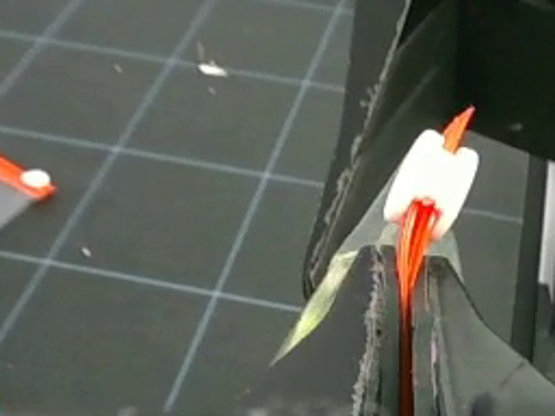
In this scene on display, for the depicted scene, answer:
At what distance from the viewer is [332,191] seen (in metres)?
0.205

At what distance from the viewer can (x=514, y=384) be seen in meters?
0.084

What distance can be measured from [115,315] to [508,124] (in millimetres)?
338

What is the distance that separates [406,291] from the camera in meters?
0.122

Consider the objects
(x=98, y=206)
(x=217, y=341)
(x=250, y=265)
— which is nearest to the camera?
(x=217, y=341)

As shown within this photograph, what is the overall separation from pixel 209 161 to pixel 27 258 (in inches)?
5.26

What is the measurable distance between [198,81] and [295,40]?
0.092 meters

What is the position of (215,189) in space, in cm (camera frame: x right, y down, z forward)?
(-4.0, -1.3, 58.9)

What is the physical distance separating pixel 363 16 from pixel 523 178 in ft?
1.338

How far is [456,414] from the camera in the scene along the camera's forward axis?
0.077 m

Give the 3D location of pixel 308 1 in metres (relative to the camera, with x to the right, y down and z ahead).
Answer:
(0.028, -0.180, 0.740)

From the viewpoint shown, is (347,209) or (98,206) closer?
(347,209)

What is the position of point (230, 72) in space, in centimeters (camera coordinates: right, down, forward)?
(-3.5, -10.6, 67.6)

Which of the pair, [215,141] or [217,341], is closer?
[217,341]

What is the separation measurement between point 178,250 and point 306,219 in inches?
3.27

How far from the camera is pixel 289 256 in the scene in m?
0.546

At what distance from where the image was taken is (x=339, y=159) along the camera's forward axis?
20.5 centimetres

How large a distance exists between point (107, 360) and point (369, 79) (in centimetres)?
34.1

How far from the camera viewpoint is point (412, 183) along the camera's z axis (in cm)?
12.8

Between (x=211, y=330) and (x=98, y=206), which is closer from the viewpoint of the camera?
(x=211, y=330)

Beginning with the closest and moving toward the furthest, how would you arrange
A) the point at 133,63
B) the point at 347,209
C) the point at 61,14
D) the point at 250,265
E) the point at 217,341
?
the point at 347,209 → the point at 217,341 → the point at 250,265 → the point at 133,63 → the point at 61,14

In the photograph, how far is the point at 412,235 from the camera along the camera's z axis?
125mm

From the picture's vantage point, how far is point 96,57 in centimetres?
69.5
